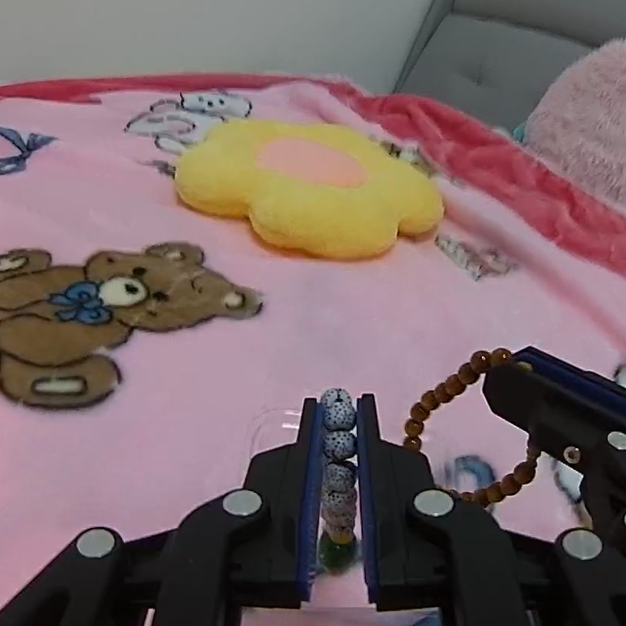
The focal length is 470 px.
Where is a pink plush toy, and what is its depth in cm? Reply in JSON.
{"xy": [621, 123], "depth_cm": 66.4}
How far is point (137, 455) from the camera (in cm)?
23.7
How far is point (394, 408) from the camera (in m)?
0.315
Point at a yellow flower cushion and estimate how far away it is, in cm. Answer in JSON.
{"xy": [315, 188], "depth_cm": 46.8}
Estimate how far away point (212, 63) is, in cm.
107.0
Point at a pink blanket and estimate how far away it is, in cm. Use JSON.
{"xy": [524, 261], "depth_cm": 54.6}
